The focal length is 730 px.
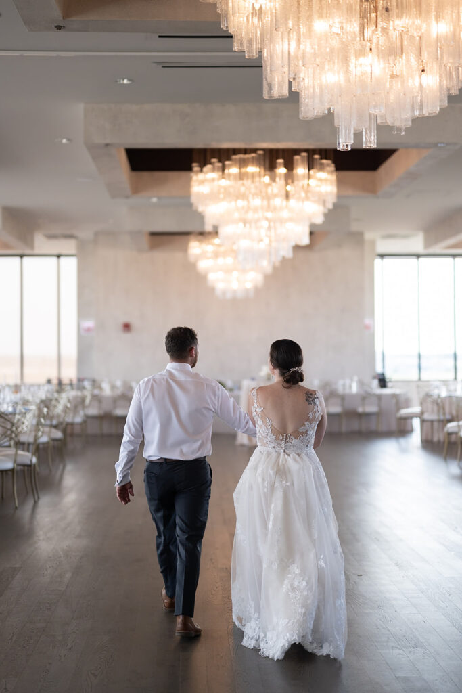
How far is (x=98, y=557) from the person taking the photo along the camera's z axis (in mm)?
5750

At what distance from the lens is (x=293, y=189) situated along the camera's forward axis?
9211mm

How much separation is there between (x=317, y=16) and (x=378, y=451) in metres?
9.12

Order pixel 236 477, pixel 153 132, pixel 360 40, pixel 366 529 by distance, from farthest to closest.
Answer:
1. pixel 236 477
2. pixel 153 132
3. pixel 366 529
4. pixel 360 40

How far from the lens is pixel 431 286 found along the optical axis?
2231cm

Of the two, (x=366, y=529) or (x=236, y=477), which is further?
(x=236, y=477)

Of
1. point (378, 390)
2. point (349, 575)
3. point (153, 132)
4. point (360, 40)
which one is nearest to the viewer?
point (360, 40)

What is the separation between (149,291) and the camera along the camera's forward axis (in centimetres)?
1736

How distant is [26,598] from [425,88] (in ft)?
12.9

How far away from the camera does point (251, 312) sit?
1752cm

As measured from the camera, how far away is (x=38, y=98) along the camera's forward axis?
7.60 metres

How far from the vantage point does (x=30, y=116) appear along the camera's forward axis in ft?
27.0

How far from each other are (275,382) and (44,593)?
89.0 inches

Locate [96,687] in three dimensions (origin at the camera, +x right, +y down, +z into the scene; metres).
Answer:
(-0.64, 1.61, 3.45)

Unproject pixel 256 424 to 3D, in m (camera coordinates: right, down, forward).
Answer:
(0.14, 0.43, 4.02)

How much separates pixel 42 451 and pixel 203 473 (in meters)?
8.57

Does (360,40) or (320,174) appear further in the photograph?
(320,174)

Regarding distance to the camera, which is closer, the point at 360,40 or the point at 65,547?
the point at 360,40

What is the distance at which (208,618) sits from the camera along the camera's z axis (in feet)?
14.3

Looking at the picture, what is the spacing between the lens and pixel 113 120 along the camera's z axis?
7758 mm

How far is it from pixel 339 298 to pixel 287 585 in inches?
553

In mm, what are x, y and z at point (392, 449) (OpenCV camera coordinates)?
(2717, 1722, 12227)

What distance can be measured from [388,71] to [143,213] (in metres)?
10.3
